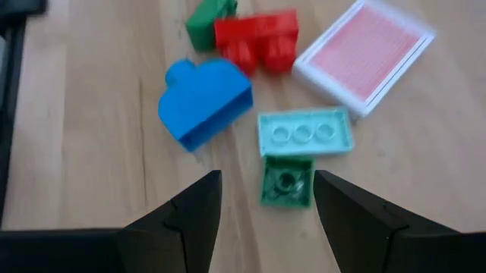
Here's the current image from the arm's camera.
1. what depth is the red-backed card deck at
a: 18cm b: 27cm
a
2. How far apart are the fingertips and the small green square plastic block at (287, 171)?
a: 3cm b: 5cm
b
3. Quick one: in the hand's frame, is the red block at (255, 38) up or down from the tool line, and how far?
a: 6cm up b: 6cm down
a
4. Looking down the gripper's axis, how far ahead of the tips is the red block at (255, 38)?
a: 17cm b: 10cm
b
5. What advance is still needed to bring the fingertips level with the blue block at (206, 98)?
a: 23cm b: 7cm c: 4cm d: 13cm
b
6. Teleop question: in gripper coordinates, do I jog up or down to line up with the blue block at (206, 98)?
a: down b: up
b
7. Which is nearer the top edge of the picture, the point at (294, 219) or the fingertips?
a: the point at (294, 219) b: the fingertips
b
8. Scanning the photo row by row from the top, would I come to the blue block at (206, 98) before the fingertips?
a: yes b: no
a
